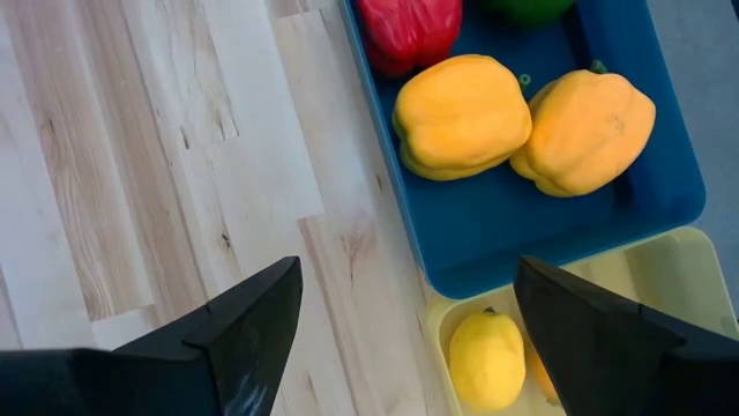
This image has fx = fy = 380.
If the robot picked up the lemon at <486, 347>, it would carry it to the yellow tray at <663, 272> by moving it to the right in the frame.
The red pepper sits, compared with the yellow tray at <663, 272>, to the left in the photo.
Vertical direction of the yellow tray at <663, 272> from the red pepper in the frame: down
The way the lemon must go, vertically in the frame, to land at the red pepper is up.
